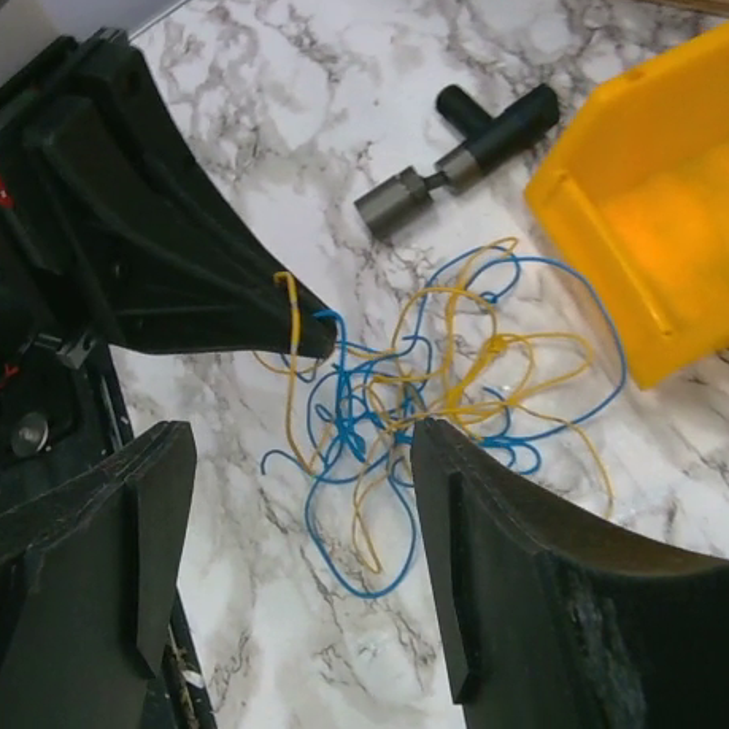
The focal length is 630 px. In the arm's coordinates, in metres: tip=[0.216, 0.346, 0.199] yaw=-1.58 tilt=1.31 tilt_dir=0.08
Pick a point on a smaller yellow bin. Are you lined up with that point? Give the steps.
Smaller yellow bin: pixel (683, 188)
Spot straight below the gripper: (438, 534)
Offset right in the image: about 0.144 m
Offset up in the image: about 0.164 m
Image right, in the arm's axes = (cos(yaw), sin(yaw)) = (cos(-1.58), sin(-1.58)) = (-0.009, -1.000)
Image up, in the arm's axes = (-sin(yaw), cos(yaw)) = (1.000, -0.009)
Move = offset right * image right + offset up * image up = 0.144 * (-0.009, -1.000) + 0.164 * (1.000, -0.009) = (0.163, -0.145) m
Goal = tip + move = (0.216, 0.346) + (0.163, -0.145) = (0.379, 0.201) m
Length of the move = sqrt(0.163^2 + (-0.145)^2) = 0.218 m
Lined up (within 0.02 m)? 0.218 >= 0.02, so no
